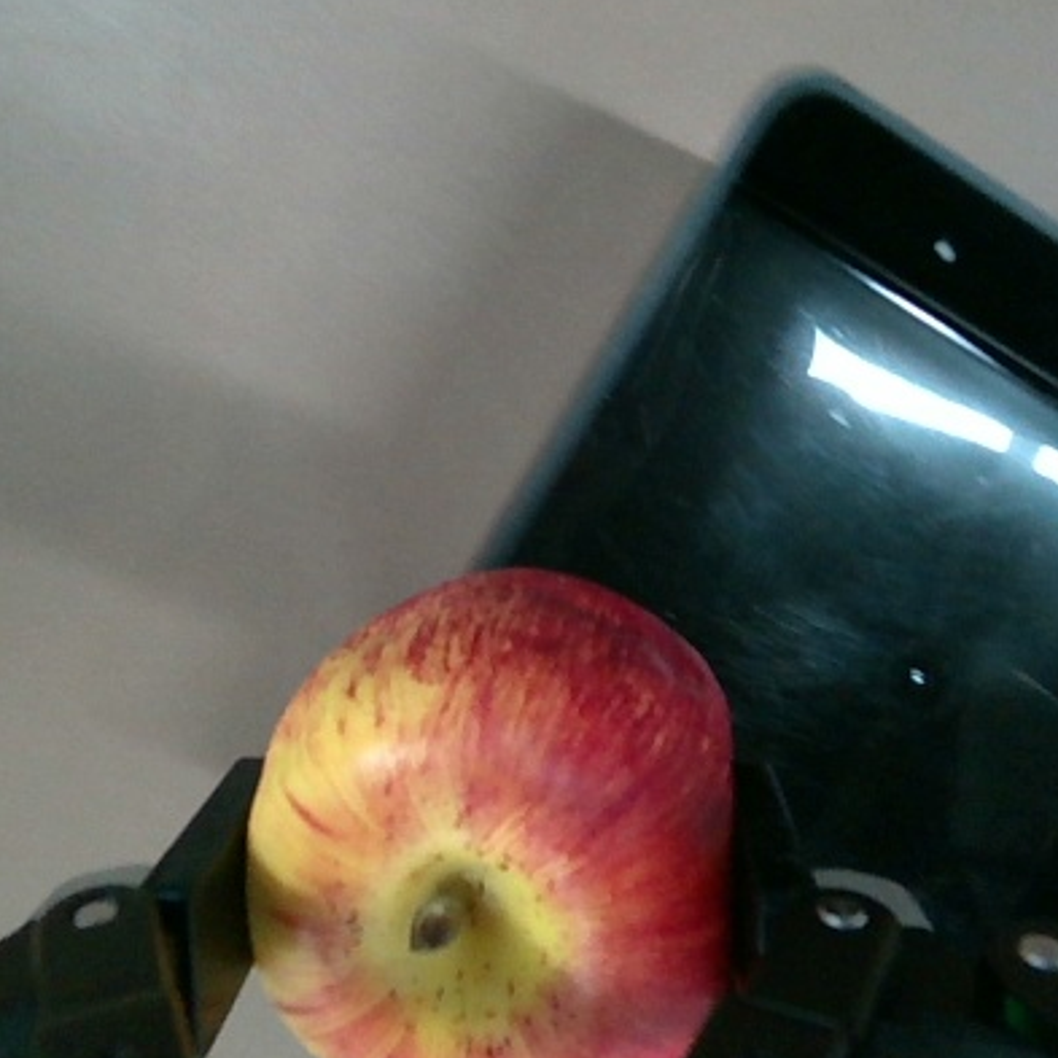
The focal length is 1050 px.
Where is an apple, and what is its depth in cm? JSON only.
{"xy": [488, 830], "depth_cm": 12.7}
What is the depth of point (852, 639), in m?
0.351
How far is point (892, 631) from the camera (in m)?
0.352
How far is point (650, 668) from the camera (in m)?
0.141
